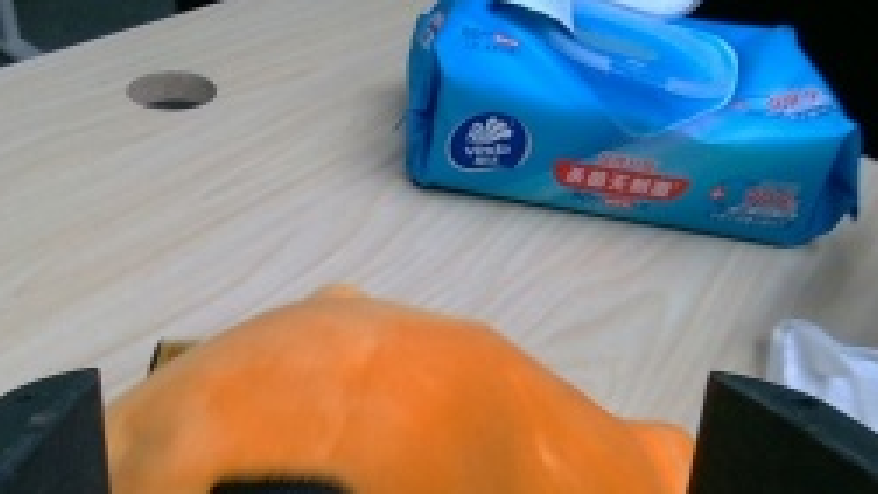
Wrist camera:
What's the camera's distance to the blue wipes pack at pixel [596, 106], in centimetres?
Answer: 32.3 centimetres
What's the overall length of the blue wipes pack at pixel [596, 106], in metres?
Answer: 0.195 metres
